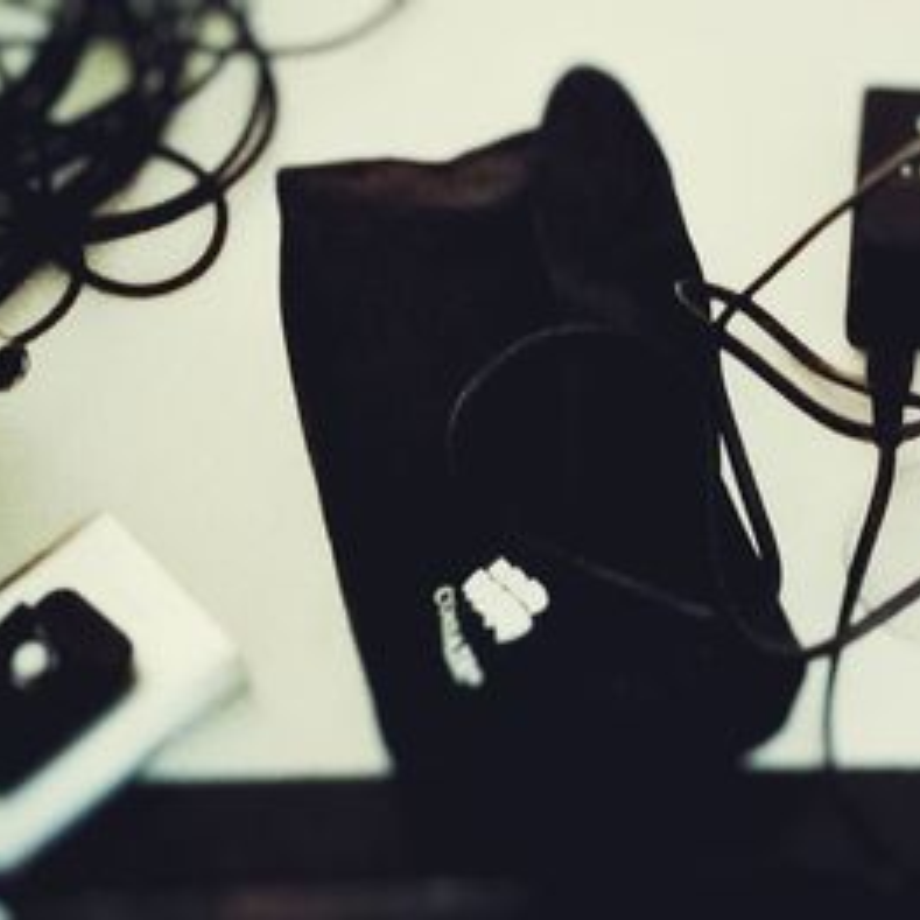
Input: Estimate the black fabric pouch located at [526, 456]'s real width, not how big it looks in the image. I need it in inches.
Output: I'd say 4.8 in.
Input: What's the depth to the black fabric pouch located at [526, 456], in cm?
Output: Maybe 58.1 cm.
